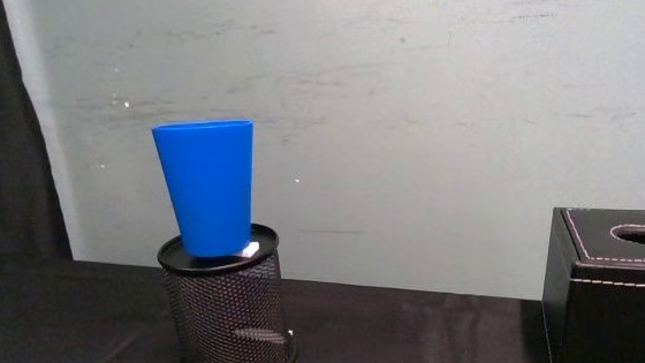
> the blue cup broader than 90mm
No.
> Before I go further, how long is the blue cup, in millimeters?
83
